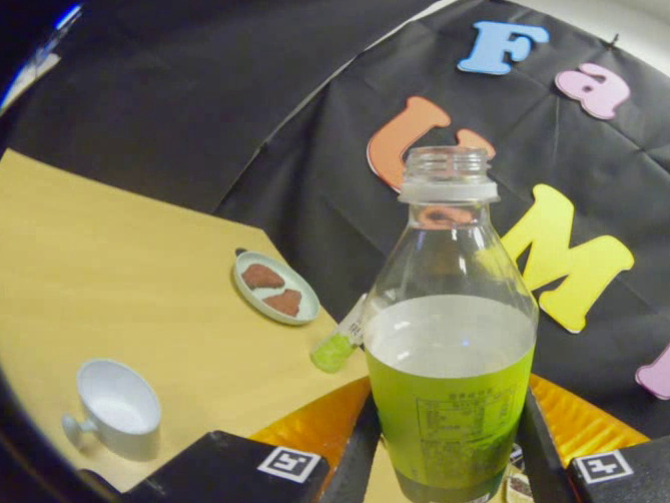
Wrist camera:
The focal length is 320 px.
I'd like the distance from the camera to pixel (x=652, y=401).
39.9 cm.
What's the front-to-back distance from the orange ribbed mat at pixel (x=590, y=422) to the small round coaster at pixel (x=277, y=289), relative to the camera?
67.9 cm.
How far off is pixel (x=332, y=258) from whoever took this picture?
85.0 cm.
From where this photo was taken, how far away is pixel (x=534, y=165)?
65.8 cm.
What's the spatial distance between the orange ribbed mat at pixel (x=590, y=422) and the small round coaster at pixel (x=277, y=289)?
71.5 cm.
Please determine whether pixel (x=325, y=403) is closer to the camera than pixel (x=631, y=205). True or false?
True.
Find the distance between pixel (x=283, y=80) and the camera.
87.0 cm.
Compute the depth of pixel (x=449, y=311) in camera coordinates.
9.8 cm.
